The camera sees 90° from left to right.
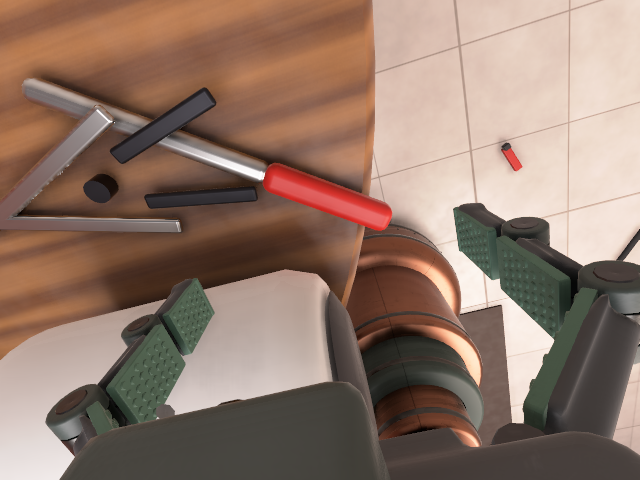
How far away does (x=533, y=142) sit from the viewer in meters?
1.01

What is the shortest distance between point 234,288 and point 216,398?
0.293ft

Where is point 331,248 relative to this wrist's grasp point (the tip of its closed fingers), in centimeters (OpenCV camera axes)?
(1.0, -0.3, 17.8)

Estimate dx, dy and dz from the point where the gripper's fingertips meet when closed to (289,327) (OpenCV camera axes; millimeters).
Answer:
(-23, 45, 38)

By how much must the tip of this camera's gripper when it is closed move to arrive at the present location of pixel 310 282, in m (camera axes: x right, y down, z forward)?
(-0.011, 0.021, 0.084)

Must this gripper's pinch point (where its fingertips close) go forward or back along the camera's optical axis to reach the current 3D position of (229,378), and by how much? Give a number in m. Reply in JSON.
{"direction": "forward", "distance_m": 0.022}

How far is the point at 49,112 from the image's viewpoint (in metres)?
0.29

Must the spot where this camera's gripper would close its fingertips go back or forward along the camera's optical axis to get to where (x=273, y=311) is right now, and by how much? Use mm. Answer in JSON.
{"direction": "forward", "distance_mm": 47}

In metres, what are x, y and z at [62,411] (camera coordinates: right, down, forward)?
(-0.081, 0.054, 0.101)

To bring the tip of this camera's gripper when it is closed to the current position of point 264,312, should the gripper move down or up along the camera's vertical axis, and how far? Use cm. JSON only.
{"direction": "down", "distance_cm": 3.7}

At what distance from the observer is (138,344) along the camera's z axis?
0.13 metres

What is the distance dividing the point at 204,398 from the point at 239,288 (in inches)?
3.41

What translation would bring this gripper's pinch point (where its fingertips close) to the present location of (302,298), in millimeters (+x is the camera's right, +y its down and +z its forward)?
(-16, 30, 61)

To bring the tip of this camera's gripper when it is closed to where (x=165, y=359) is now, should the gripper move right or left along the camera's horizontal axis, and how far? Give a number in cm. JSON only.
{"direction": "left", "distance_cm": 6.8}

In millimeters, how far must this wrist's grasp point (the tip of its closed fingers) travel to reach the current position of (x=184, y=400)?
121

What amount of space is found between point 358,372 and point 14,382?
0.827ft

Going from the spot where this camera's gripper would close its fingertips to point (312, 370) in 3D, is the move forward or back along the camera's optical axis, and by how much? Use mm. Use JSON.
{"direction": "forward", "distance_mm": 22}

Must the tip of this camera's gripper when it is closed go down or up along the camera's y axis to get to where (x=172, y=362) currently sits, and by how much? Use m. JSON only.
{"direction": "down", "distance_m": 0.040}

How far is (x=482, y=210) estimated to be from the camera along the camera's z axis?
147 mm

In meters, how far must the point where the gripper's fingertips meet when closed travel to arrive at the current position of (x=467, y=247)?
0.07
